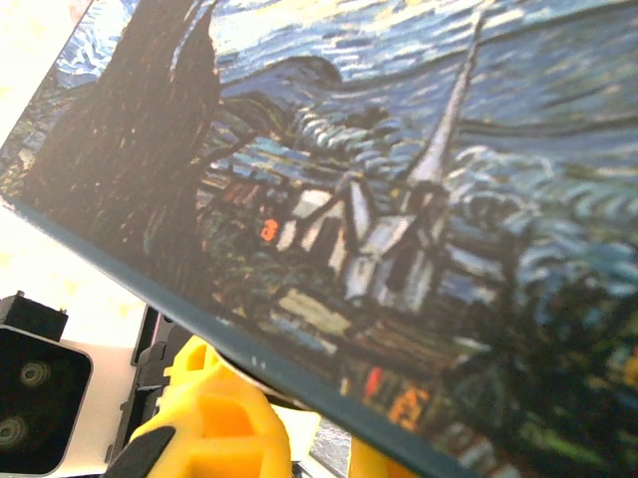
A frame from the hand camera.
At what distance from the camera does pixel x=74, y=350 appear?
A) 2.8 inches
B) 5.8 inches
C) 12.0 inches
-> B
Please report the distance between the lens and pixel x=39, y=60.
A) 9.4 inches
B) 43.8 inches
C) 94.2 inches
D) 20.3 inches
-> D
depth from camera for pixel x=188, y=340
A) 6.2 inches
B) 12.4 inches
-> A
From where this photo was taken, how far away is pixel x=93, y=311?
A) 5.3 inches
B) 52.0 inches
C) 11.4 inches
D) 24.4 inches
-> D
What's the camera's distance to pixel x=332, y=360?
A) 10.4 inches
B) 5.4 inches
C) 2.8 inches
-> C
